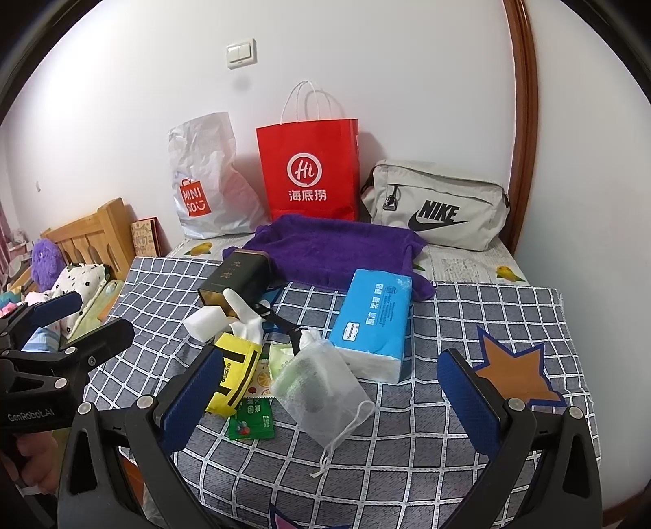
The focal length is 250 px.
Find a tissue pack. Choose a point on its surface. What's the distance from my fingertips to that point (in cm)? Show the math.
Where the fingertips would meet: pixel (332, 345), depth ≈ 12.9 cm
Tissue pack: pixel (372, 322), depth ≈ 29.4 cm
Ahead = object depth - fingertip depth = 29.4 - 12.9 = 16.5 cm
Right of the fingertips ≈ 4.9 cm
Down from the fingertips ≈ 1.7 cm
Distance = sqrt(ahead^2 + right^2 + down^2) = sqrt(16.5^2 + 4.9^2 + 1.7^2) = 17.3 cm
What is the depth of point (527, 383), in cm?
24.3
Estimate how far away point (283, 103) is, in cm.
56.2
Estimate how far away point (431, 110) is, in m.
0.53
